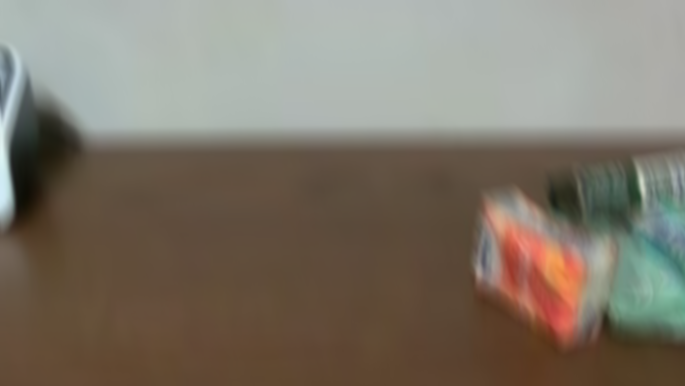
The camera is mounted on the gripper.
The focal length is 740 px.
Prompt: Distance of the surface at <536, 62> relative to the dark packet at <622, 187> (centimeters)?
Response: ~22.0 centimeters

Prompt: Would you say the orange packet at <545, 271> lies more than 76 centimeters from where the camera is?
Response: nope

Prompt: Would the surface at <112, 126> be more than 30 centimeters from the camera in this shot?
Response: yep

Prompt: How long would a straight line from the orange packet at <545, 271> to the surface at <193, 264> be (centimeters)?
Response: ~20.4 centimeters

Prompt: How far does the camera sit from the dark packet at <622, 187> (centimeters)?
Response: ~40.9 centimeters

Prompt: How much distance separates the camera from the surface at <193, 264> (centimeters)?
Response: ~44.5 centimeters

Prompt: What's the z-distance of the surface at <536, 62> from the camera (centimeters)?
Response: ~60.5 centimeters

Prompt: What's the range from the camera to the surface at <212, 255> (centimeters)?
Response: ~45.7 centimeters

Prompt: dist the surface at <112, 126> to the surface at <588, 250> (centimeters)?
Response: ~40.5 centimeters

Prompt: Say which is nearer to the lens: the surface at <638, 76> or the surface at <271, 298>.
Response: the surface at <271, 298>

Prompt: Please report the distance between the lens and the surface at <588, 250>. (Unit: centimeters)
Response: ~37.2 centimeters

